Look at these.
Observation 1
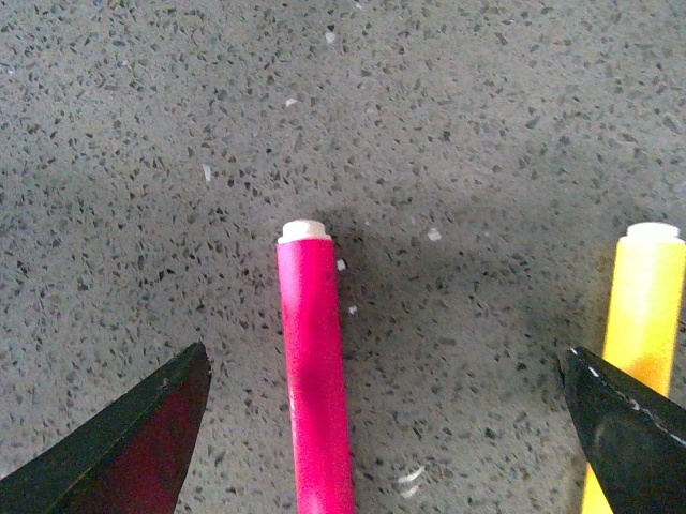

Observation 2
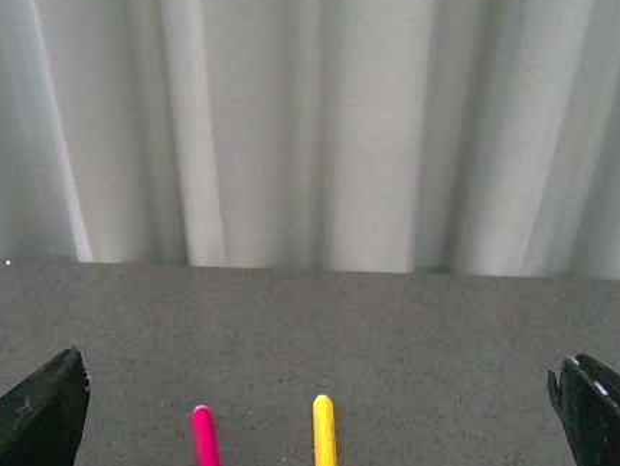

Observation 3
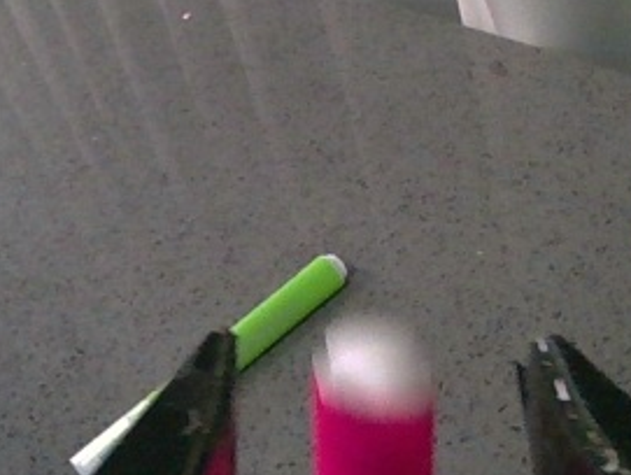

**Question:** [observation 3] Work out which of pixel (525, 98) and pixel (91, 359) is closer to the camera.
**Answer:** pixel (91, 359)

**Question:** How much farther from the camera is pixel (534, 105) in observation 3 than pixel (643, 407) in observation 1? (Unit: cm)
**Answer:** 38.9

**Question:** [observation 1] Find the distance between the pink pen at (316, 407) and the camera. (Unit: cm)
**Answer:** 11.2

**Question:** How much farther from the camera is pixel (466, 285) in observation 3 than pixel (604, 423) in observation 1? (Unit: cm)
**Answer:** 30.2

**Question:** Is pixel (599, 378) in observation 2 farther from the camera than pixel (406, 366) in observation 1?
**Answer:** no

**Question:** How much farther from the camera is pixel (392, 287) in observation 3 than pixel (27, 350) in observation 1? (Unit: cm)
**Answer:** 26.6

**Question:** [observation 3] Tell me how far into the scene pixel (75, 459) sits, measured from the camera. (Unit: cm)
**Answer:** 34.1

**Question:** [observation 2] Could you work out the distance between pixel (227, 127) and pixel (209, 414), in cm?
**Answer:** 26.9

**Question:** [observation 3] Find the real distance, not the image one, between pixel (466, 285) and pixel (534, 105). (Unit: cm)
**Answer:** 12.5

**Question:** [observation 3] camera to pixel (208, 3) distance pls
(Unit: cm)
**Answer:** 65.7

